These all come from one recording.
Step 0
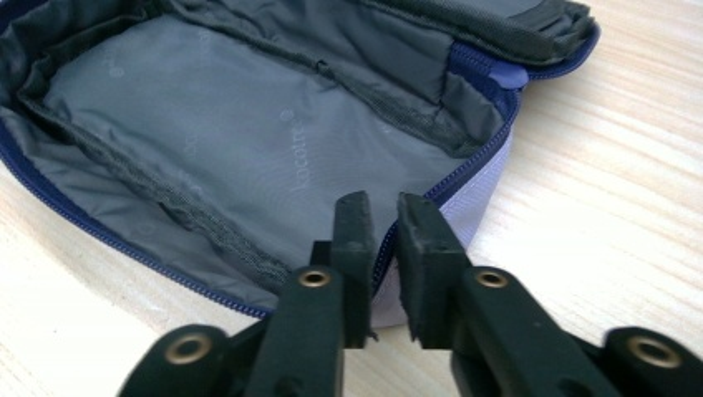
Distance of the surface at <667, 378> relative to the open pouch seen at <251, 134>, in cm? Straight line: 16.5 cm.
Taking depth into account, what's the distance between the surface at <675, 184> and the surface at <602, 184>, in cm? It comes to 3.1 cm.
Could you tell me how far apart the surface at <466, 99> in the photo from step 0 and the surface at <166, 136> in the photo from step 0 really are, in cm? Straight line: 14.6 cm.
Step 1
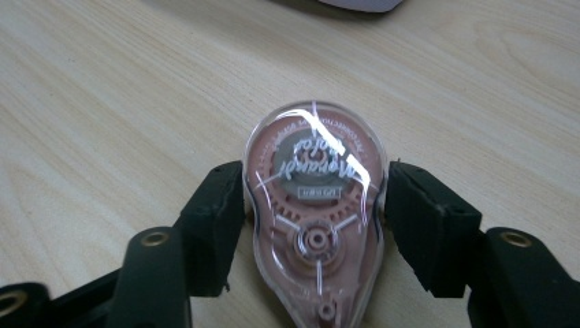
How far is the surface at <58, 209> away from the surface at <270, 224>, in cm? roughly 8.8 cm
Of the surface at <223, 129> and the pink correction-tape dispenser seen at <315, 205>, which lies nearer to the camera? Looks like the pink correction-tape dispenser seen at <315, 205>.
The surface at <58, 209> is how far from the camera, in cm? The surface at <58, 209> sits about 11.3 cm away.
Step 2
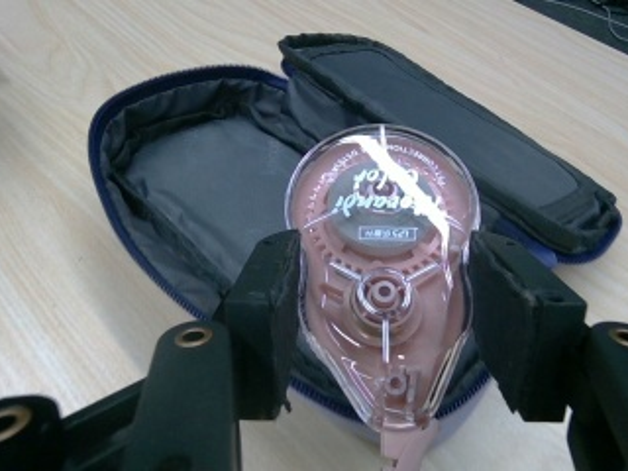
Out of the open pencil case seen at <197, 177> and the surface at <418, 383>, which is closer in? I'd say the surface at <418, 383>.
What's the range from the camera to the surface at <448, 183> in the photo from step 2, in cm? That's 10.0 cm.
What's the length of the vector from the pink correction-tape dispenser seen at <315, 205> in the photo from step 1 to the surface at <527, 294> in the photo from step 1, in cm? They're about 4.8 cm apart.
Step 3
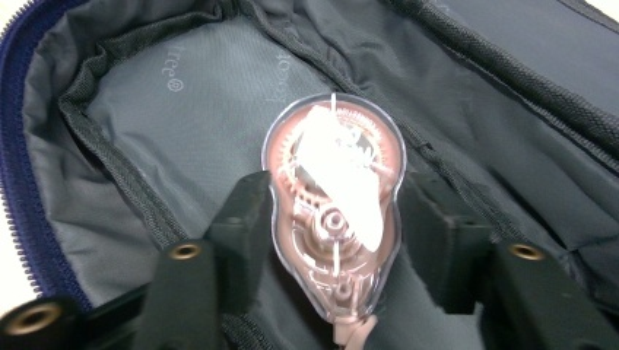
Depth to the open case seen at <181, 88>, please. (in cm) Roughly 13.6 cm.
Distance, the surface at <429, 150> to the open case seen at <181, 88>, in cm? Somewhere around 10.8 cm.
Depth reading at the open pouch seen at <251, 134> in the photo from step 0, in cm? About 17.5 cm from the camera.
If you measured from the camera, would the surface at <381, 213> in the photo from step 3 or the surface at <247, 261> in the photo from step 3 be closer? The surface at <247, 261> in the photo from step 3 is closer.
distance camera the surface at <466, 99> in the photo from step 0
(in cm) 16.7 cm or so.
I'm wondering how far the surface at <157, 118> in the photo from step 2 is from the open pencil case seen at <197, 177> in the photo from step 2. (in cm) I get 4.2 cm.
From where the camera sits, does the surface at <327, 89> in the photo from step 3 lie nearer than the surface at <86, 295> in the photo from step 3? No.
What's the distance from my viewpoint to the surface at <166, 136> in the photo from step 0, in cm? Around 17.6 cm.
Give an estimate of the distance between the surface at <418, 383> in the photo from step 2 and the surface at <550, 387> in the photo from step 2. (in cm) It comes to 2.5 cm.
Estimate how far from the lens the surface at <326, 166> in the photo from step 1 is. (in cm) Around 8.7 cm.
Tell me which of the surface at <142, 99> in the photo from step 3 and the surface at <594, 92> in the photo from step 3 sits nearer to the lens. The surface at <594, 92> in the photo from step 3 is in front.
